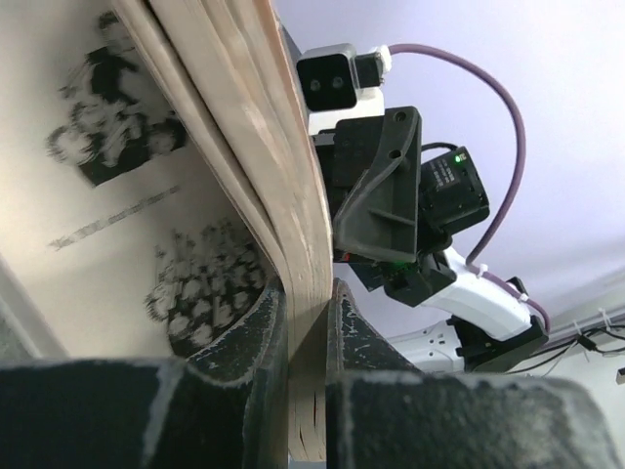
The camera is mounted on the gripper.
Prompt: For the spot at pixel [609, 367] and the pale page block at pixel [283, 156], how much farther from the camera is the first (centimetres)? Just the number.
Response: 81.9

Prompt: Compute the depth of the spot at pixel [176, 398] in camera coordinates. (Unit: centimetres) Just the number.
Response: 3.3

Prompt: How far away does the spot at pixel [507, 116] sit from the point where this was shot (centimetres)? Just the number.
Response: 72.9

Prompt: How far off is the spot at pixel [589, 152] from whoever took this picture (centimetres)? Just the number.
Response: 73.4

Prompt: how far is it the pale page block at pixel [283, 156] to the spot at pixel [176, 398]
(Unit: centimetres) Just the number.
Response: 8.7

Prompt: Can you tell if the spot at pixel [574, 286] is more than 40 centimeters away from the camera? Return a boolean.
Response: True

Prompt: Please verify whether the lens is less than 47 centimeters from the spot at pixel [542, 147]. Return a boolean.
Response: False

